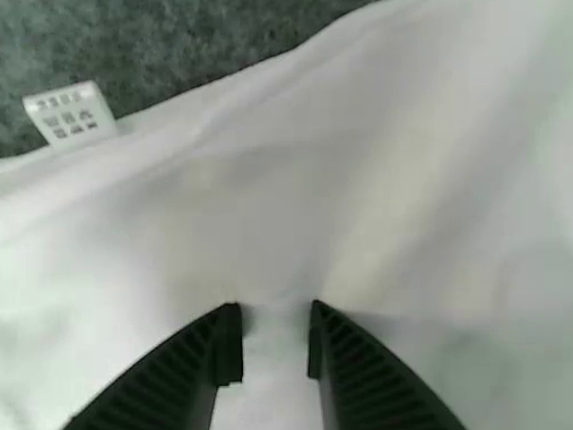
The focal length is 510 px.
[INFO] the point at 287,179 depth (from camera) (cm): 14.4
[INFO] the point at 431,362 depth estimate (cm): 14.8
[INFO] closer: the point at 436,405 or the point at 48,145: point at 436,405
